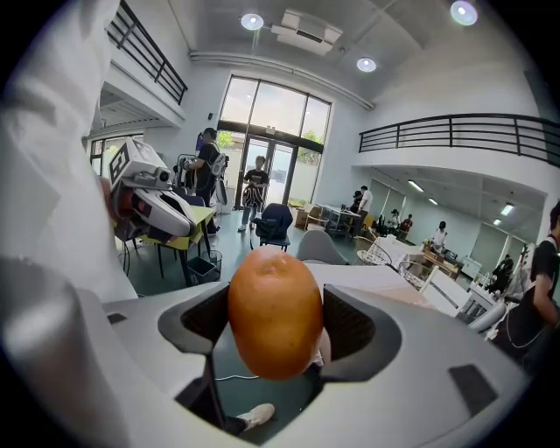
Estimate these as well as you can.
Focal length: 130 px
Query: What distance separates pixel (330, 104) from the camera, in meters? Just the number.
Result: 3.675
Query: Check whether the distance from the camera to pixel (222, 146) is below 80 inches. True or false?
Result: False
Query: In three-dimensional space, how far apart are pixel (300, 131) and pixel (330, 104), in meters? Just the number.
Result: 1.710
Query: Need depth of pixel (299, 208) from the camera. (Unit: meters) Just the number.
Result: 4.075
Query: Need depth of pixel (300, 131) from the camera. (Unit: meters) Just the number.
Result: 3.860
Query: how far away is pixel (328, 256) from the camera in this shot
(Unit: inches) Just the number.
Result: 43.4
